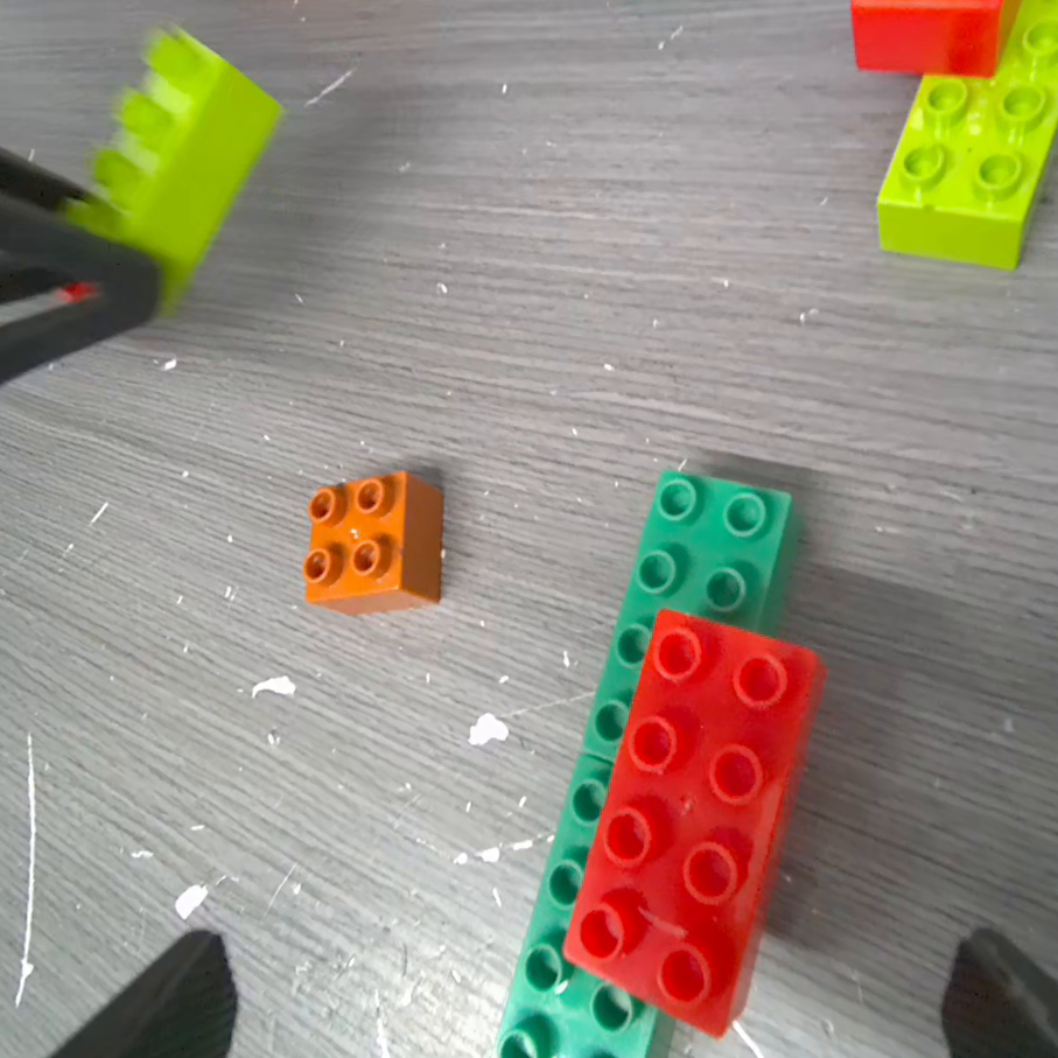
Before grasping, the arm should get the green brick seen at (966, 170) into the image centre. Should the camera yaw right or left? Right
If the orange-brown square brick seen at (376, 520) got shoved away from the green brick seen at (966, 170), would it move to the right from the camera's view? No
